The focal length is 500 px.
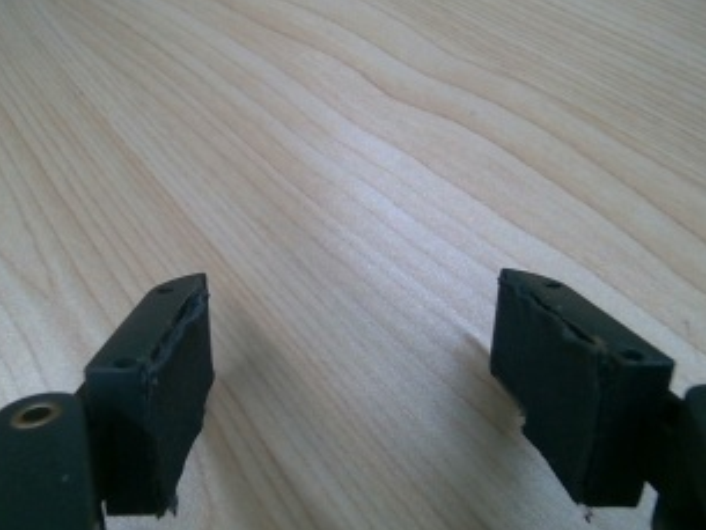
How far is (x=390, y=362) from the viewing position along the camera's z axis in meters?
0.11

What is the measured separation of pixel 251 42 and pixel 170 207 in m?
0.07

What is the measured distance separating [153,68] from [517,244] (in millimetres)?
122

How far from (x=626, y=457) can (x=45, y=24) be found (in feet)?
0.67

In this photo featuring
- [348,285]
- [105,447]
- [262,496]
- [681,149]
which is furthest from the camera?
[681,149]

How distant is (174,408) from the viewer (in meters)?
0.07

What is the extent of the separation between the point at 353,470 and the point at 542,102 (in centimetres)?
11.6

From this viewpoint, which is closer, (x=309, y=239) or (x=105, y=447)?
(x=105, y=447)

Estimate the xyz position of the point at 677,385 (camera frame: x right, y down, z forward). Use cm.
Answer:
(6.8, 2.5, 11.1)

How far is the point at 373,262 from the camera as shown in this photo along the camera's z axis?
0.12m

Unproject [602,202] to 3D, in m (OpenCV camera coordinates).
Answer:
(0.064, -0.016, 0.134)

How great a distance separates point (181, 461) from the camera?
0.237 feet

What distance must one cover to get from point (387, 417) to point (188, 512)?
0.142 feet

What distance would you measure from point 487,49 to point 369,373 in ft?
0.37

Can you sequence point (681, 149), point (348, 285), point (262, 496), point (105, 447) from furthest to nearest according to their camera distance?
point (681, 149)
point (348, 285)
point (262, 496)
point (105, 447)

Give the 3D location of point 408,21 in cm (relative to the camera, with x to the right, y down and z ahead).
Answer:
(1.8, -8.1, 16.9)

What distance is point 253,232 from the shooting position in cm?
12.6

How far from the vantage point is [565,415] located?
7.4cm

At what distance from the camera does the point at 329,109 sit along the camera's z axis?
0.487 feet

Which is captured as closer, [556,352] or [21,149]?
[556,352]

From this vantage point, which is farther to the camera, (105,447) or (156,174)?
(156,174)

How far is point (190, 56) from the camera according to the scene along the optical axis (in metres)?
0.16

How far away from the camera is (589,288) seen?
122mm
